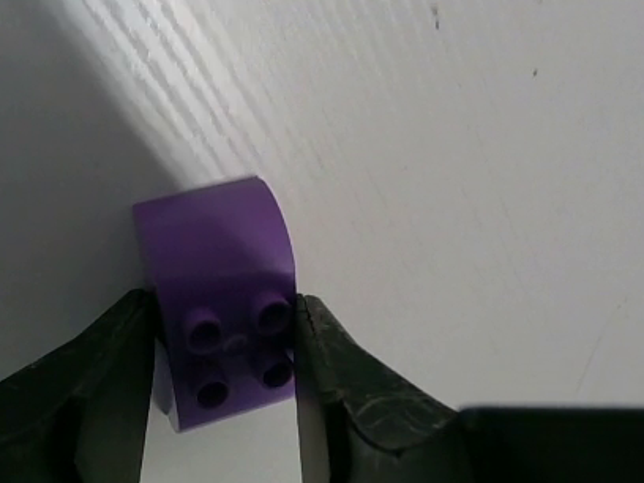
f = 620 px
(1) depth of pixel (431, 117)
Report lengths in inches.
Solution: 6.5 inches
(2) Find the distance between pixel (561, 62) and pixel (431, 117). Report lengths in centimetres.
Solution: 4.3 centimetres
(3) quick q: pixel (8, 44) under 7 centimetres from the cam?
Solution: No
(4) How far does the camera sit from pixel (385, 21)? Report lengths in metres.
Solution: 0.148 metres
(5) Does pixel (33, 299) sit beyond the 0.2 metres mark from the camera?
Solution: No
